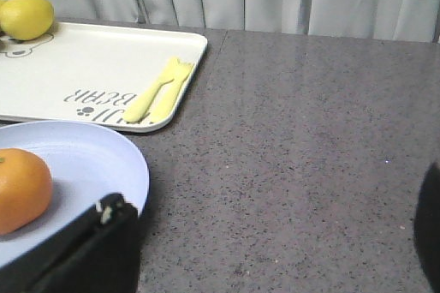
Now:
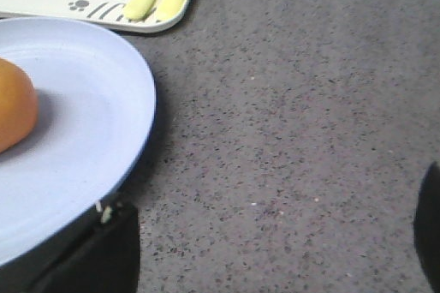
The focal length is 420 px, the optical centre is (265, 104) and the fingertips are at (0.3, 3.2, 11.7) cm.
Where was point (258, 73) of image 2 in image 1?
[232, 162]
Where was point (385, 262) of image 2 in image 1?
out of view
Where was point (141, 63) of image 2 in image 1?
[137, 153]
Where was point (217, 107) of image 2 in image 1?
[198, 190]
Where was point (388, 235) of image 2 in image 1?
[332, 286]
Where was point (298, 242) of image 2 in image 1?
out of view
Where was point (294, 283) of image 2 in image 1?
out of view
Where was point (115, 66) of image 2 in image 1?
[115, 158]
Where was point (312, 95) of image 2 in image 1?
[275, 179]
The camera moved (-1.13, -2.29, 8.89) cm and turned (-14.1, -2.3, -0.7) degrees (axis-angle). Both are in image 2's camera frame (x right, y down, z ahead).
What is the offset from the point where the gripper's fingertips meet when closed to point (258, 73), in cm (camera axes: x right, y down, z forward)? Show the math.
Match in image 1: (232, 162)
Lens distortion: small
With the camera's turn undone = (232, 162) rotated by (14.1, 2.3, 0.7) degrees = (249, 58)
Shift in y = 58 - 73 = -15 px
Pixels from centre = 58 - 104 = -46 px
Depth = (focal length * move down - pixels from centre * move ahead) / shift = (420 * (-2.29) - (-46) * 8.89) / (-15) = (-961.8 - (-408.94)) / (-15) = -552.86 / (-15) = 36.9 cm
Right of the camera = (x - centre x) * depth / focal length = (258 - 265) * 36.9 / 420 = -0.6 cm
Down from the camera = (y - centre y) * depth / focal length = (73 - 104) * 36.9 / 420 = -2.7 cm
From the fingertips = (right, down, depth) - fingertips = (-0.6, -2.7, 36.9) - (0.3, 3.2, 11.7) = (-0.9, -5.9, 25.2) cm
Between the fingers? no
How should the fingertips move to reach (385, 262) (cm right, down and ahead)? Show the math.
Match in image 1: out of view, so can't triangulate
Depth by eye ~ 25.5 cm
Right of the camera = (x - centre x) * depth / focal length = (385 - 265) * 25.5 / 420 = 7.3 cm
Down from the camera = (y - centre y) * depth / focal length = (262 - 104) * 25.5 / 420 = 9.6 cm
From the fingertips = (right, down, depth) - fingertips = (7.3, 9.6, 25.5) - (0.3, 3.2, 11.7) = (7.0, 6.4, 13.8) cm
Between the fingers? no
